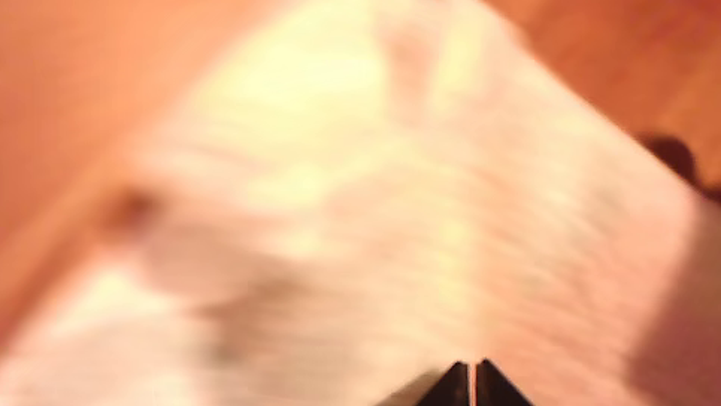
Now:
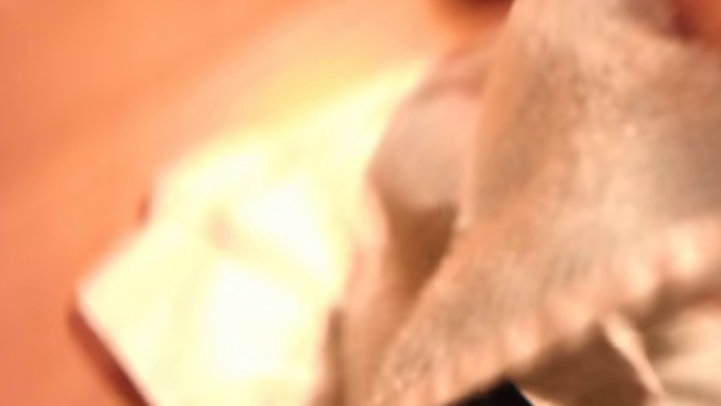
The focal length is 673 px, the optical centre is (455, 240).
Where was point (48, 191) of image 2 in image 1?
out of view
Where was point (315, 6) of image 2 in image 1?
out of view
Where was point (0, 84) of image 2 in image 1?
out of view
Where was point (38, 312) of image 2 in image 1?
out of view
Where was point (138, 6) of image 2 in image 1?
out of view
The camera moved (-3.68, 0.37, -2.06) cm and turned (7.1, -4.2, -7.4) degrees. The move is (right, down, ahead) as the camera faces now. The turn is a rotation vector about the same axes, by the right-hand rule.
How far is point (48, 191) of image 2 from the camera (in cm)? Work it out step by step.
Match in image 1: out of view, so can't triangulate
Depth ≈ 14.2 cm
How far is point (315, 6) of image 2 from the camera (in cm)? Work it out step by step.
Match in image 1: out of view, so can't triangulate
Depth ≈ 17.1 cm
